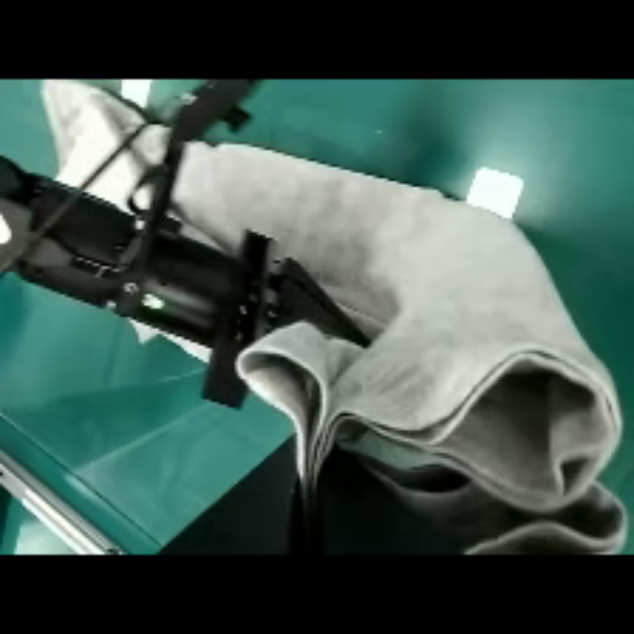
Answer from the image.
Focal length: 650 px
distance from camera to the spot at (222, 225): 0.45 meters
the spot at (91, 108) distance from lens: 0.53 meters
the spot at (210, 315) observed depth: 0.35 meters
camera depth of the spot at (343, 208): 0.42 meters
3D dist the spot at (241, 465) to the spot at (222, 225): 0.19 meters
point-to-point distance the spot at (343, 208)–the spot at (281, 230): 0.05 meters
